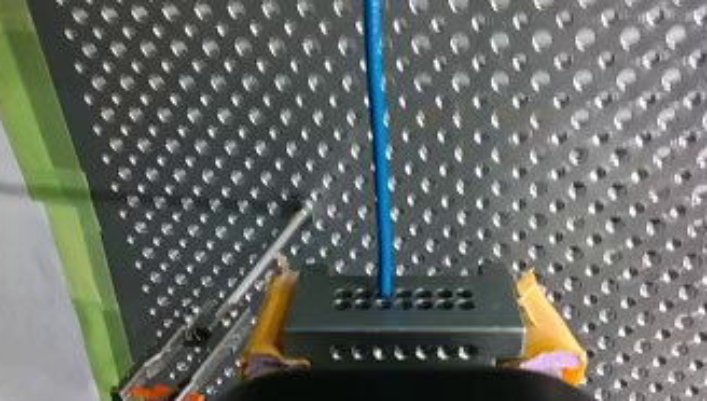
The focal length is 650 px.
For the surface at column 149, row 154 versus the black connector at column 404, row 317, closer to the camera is the black connector at column 404, row 317.
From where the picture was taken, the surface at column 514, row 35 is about 31.3 cm away.
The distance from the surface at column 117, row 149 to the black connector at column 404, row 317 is 35.2 cm.
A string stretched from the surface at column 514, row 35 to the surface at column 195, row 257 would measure 25.5 cm.
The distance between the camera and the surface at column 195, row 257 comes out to 44.4 cm.
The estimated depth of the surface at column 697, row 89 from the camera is 29.7 cm.
